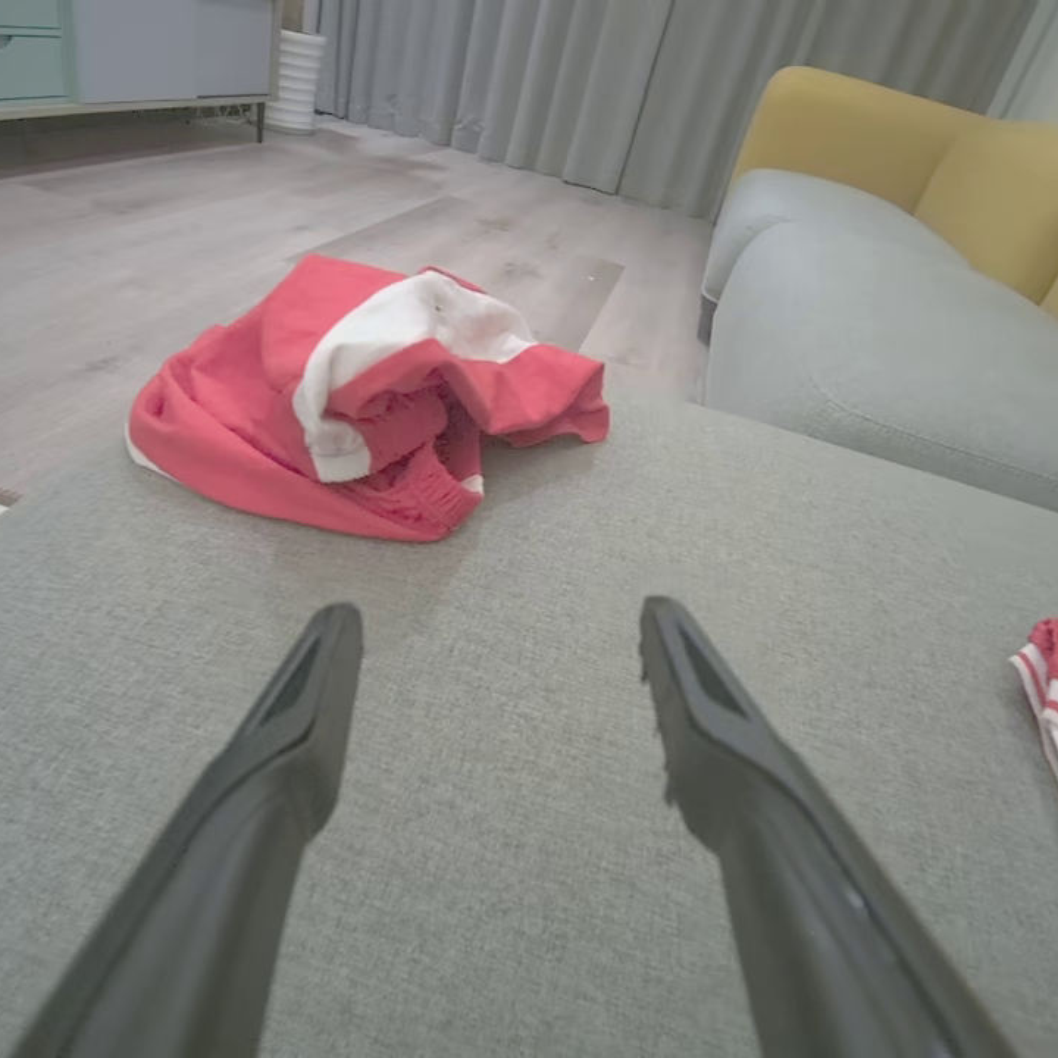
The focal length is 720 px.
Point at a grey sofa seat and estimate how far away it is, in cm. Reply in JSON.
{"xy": [885, 354], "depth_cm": 74.2}
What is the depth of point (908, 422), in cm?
65.9
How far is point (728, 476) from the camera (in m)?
0.385
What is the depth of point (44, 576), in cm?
25.4
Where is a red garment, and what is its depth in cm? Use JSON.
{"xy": [316, 416], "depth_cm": 23.4}
